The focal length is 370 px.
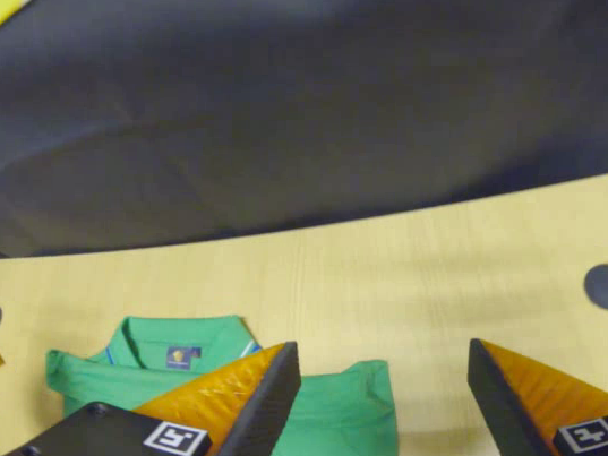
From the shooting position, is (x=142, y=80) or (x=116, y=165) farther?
(x=116, y=165)

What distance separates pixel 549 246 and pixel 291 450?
314mm

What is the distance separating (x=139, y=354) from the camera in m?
0.340

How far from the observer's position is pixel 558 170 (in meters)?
0.315

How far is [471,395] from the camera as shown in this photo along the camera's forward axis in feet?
0.760

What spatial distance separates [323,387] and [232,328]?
0.104m

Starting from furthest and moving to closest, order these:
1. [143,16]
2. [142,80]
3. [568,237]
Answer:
1. [568,237]
2. [142,80]
3. [143,16]

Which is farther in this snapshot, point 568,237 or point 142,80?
point 568,237

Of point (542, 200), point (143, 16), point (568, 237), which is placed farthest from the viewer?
point (542, 200)

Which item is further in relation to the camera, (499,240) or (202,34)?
(499,240)

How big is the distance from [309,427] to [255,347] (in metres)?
0.094

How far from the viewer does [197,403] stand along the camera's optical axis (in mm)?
103

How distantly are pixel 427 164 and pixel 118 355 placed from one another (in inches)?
15.40

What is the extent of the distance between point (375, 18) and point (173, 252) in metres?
0.362

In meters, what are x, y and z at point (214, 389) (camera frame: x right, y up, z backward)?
(-0.034, -0.064, -0.113)

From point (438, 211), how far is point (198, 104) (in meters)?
0.263

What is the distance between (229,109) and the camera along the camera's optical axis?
27.5cm

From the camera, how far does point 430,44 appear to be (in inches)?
8.42

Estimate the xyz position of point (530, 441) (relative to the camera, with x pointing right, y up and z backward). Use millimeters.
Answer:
(53, -65, -64)

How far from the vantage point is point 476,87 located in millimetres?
241

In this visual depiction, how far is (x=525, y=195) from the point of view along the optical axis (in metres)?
0.340

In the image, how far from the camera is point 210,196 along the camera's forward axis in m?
0.368

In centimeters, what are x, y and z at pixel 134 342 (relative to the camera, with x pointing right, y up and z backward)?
(-19.1, -14.3, -35.1)
